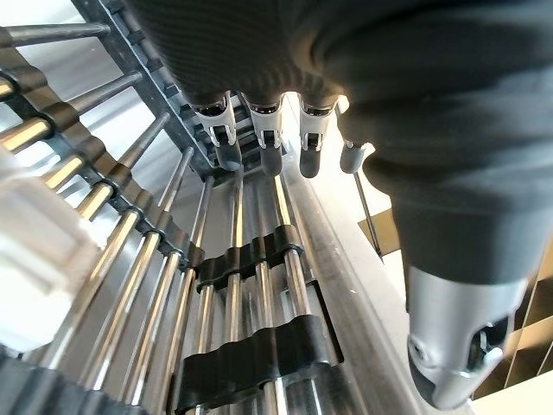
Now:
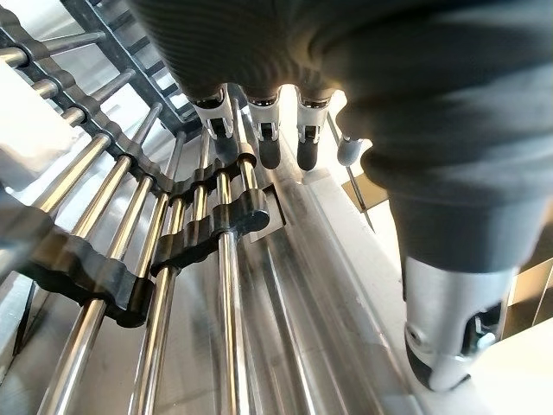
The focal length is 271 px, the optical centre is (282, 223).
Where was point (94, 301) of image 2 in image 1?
out of view
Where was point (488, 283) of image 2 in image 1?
on the gripper
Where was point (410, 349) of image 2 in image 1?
on the gripper
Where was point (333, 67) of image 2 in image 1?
on the gripper
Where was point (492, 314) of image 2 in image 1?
on the gripper
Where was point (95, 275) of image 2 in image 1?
out of view
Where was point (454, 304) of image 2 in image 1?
on the gripper
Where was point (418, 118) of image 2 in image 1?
on the gripper
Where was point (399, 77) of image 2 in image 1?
on the gripper
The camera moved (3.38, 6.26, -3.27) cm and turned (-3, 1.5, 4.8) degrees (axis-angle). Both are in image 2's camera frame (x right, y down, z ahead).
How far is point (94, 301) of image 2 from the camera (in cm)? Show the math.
Same point in image 1: out of view, so can't triangulate
Depth by eye ≈ 14.9 cm
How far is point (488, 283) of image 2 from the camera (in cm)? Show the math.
Same point in image 1: it moves with the camera, so can't triangulate
Depth by eye ≈ 6.4 cm
